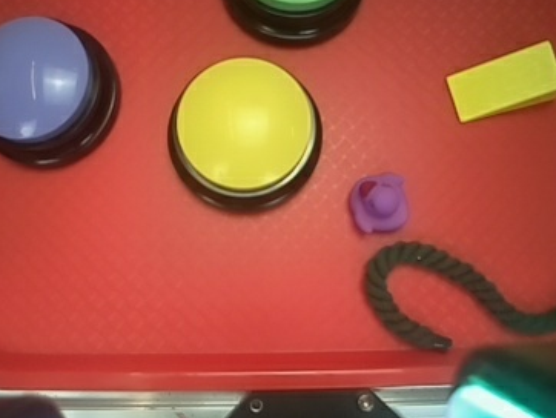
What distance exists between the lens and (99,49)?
29.8cm

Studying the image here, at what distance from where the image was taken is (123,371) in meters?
0.272

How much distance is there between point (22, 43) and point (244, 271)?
176 mm

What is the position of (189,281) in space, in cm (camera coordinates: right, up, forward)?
(-5.1, -4.2, 29.0)

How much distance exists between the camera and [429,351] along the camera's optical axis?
28.7 centimetres

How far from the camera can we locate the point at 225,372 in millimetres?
272

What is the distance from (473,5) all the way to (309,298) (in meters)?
0.213

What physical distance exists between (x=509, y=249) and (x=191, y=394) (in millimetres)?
206

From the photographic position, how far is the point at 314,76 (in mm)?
312

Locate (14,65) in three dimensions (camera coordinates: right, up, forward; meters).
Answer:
(-0.143, 0.079, 0.272)

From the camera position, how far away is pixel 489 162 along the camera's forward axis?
309 millimetres

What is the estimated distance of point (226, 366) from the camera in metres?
0.276

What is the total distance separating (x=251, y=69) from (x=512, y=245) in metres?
0.184

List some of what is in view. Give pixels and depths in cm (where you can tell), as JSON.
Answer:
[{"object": "yellow wedge", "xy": [507, 80], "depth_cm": 30.2}, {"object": "purple duck", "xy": [378, 202], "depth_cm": 27.8}, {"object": "green rope", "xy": [478, 292]}, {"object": "red tray", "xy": [111, 315], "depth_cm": 28.6}, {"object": "yellow button", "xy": [246, 125], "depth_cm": 27.1}]

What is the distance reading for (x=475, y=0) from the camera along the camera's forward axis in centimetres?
32.6
